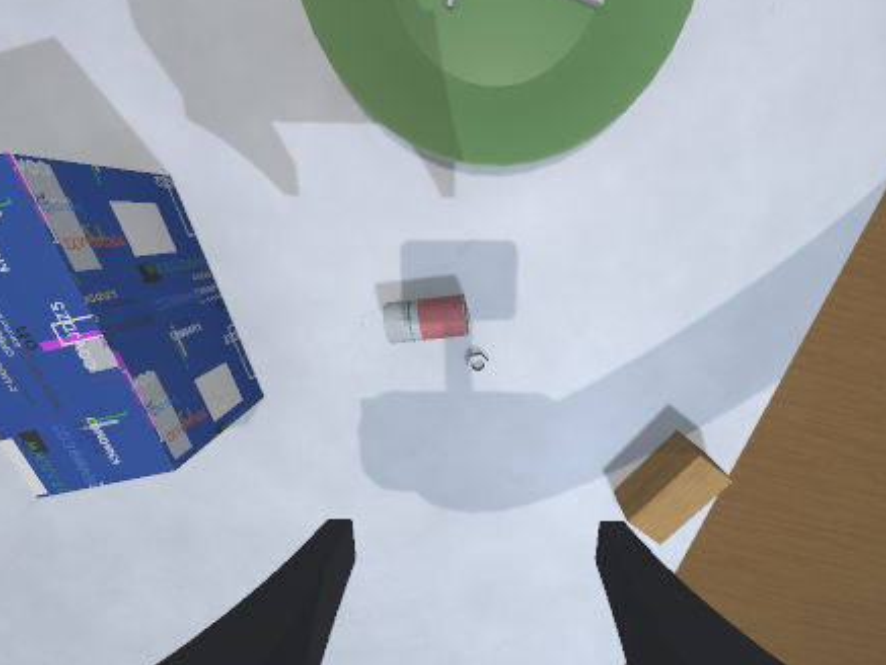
Query: What's the offset between my fingertips and the box near (92, 323), per axis of my own frame?
Options: right by 16.8 centimeters; up by 5.4 centimeters; forward by 7.4 centimeters | left by 16.8 centimeters; up by 5.4 centimeters; forward by 7.4 centimeters | right by 16.8 centimeters; down by 5.4 centimeters; forward by 7.4 centimeters | left by 16.8 centimeters; down by 5.4 centimeters; forward by 7.4 centimeters
Result: left by 16.8 centimeters; up by 5.4 centimeters; forward by 7.4 centimeters
Query: Along the gripper's pointing direction, would the block near (670, 487) lie beyond a 6 centimeters advance?
Options: No | Yes
Result: Yes
Query: How much left-right adjustment before the fingers are lined up with the block near (670, 487)?
Options: left by 12.9 centimeters | right by 12.9 centimeters
Result: right by 12.9 centimeters
Query: How far is the nut near (473, 367) from the end of the gripper fingers?
Options: 28.1 centimeters | 10.0 centimeters | 47.2 centimeters | 16.7 centimeters
Result: 16.7 centimeters
Query: What distance lies between the battery and the tips of the gripper?
Options: 30.0 centimeters | 114.4 centimeters | 58.6 centimeters | 15.4 centimeters
Result: 15.4 centimeters
